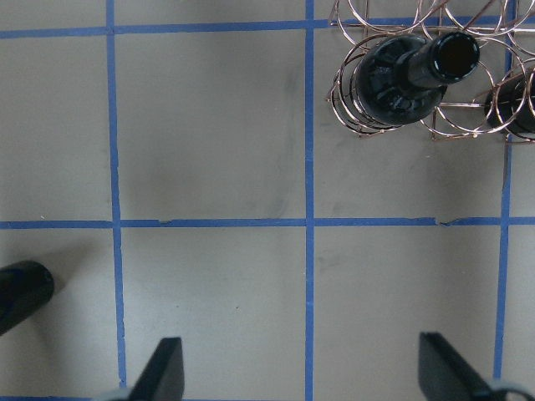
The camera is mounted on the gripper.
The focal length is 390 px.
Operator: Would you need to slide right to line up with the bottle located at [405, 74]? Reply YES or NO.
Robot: YES
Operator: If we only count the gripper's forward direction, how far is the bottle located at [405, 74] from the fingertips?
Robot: Around 0.118 meters
